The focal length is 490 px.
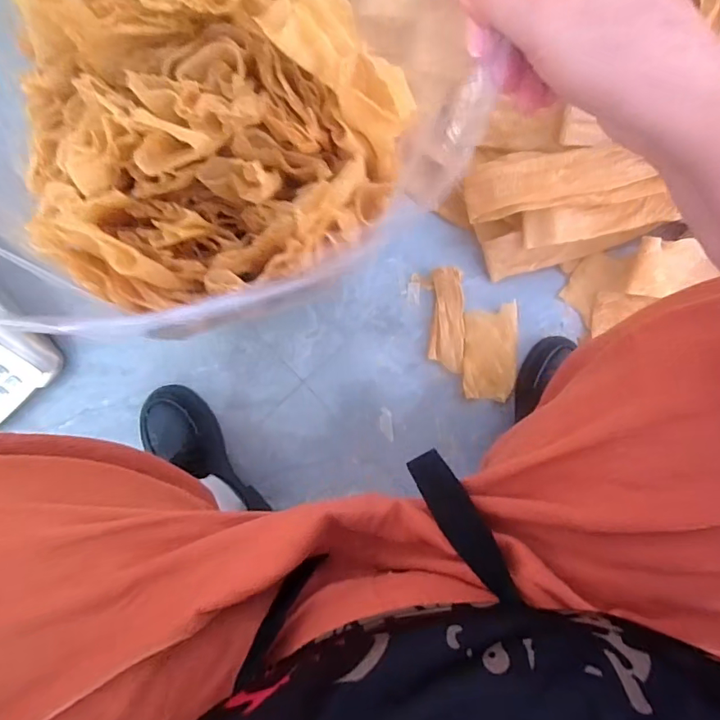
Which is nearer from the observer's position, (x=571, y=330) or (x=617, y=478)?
(x=617, y=478)

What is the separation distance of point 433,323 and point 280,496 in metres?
0.32

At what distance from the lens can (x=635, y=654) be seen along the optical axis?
0.20 meters

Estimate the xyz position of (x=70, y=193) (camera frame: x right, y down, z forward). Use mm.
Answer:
(-213, -123, 360)

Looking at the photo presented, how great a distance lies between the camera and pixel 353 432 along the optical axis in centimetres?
69.2

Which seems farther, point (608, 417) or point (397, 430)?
point (397, 430)

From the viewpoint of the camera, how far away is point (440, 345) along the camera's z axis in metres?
0.69

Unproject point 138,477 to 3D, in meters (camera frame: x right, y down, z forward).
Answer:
(-0.179, 0.095, 0.403)

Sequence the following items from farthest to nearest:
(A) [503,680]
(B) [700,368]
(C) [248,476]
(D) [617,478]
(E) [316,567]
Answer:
(C) [248,476], (E) [316,567], (D) [617,478], (B) [700,368], (A) [503,680]

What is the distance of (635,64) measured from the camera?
0.18 metres

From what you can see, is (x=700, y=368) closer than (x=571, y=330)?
Yes

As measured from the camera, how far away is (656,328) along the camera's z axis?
31.0 cm

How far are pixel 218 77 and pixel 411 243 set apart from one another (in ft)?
1.31

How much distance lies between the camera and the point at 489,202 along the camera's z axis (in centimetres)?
65.0

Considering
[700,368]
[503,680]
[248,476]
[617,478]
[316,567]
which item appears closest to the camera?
[503,680]

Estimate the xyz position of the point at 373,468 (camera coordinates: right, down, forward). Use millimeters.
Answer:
(20, 151, 687)

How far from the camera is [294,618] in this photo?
343mm

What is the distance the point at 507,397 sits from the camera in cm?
67.8

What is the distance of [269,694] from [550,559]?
20.3 cm

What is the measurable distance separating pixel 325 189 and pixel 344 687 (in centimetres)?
29.3

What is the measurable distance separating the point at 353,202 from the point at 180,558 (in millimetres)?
278

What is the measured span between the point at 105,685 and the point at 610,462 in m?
0.32

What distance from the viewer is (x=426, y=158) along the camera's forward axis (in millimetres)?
682
